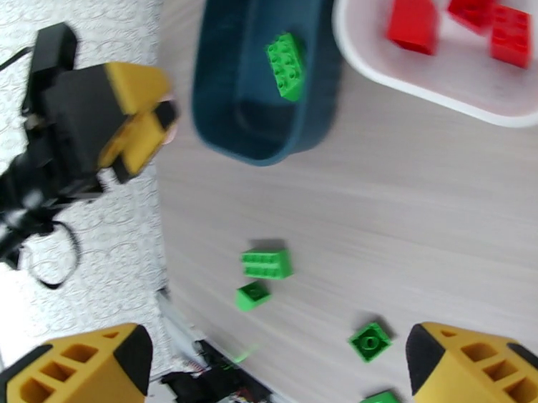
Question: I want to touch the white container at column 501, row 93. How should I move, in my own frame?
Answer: Roughly 154 mm to the right, 76 mm up and 121 mm forward.

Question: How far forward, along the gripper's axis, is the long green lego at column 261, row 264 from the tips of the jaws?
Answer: Still 215 mm.

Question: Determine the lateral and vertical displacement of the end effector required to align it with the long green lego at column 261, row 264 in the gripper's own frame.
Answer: To center the long green lego at column 261, row 264 on the tool axis, the gripper moves 30 mm to the left and 144 mm down.

